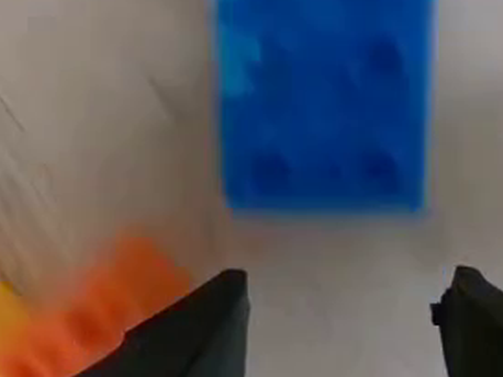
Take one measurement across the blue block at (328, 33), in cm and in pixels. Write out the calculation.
Real size: about 3.2 cm
Endpoints: (219, 33), (430, 33)
Size in the image = 430 - 219 = 211 px
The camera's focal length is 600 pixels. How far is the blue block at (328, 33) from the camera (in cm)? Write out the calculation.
Distance = focal length * real size / size in the image = 600 * 3.2 / 211 = 9.1 cm
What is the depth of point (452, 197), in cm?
11.1
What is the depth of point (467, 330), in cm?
9.3
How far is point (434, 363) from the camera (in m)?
0.12
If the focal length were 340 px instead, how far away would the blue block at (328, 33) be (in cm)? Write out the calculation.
Distance = focal length * real size / size in the image = 340 * 3.2 / 211 = 5.2 cm
